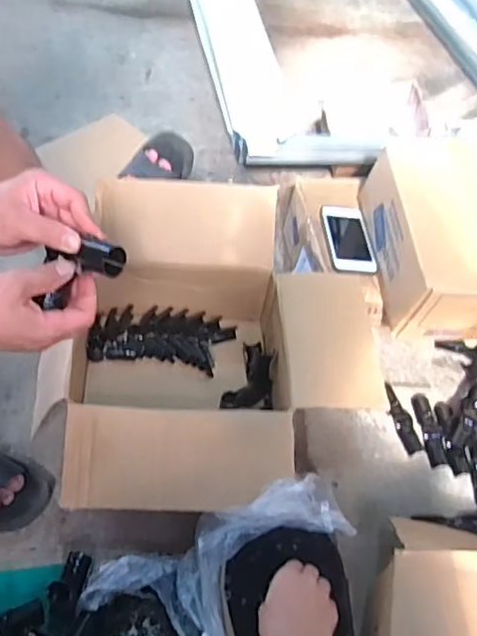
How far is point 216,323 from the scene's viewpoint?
105.7cm

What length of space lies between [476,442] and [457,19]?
56.10 inches

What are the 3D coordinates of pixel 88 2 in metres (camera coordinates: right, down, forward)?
(-0.453, -0.932, 1.815)

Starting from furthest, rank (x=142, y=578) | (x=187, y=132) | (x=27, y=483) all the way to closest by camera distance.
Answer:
(x=187, y=132)
(x=27, y=483)
(x=142, y=578)

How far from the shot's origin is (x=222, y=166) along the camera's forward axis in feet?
4.610

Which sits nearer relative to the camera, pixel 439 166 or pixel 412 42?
pixel 439 166

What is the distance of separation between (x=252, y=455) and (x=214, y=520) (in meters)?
0.094

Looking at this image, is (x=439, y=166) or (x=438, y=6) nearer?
(x=439, y=166)

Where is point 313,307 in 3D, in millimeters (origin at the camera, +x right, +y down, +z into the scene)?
(108, -13, 901)

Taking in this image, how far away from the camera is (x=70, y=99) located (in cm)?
143.5

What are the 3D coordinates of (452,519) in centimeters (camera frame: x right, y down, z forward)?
(31.2, 29.8, 88.7)

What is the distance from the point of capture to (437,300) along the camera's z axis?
0.902 metres

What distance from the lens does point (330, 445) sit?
958mm

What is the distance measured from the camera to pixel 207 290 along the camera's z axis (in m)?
1.034

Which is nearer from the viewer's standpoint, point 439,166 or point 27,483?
point 27,483

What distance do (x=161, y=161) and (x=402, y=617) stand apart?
0.784 meters

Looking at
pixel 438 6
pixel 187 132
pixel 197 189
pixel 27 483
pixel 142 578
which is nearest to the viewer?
pixel 142 578

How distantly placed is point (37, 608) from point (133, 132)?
97.5cm

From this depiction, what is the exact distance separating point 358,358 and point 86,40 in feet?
4.110

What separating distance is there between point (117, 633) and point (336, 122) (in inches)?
42.54

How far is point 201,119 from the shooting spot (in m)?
1.501

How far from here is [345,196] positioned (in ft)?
3.791

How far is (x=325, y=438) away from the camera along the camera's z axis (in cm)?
96.5
